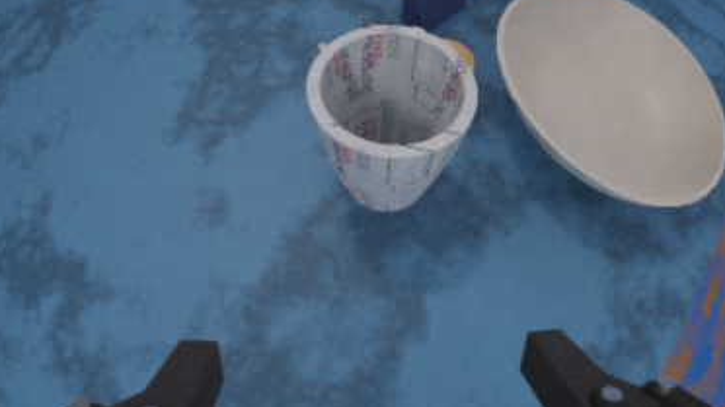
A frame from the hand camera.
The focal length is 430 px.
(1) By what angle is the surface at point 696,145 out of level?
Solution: About 53°
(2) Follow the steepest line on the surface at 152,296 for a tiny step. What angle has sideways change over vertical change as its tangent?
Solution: About 90°
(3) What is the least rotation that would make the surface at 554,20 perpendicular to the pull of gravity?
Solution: About 52°
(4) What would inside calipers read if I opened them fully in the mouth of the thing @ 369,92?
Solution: About 5.2 cm
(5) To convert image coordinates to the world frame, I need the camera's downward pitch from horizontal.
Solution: About 67°
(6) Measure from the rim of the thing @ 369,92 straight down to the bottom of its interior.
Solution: About 6.7 cm
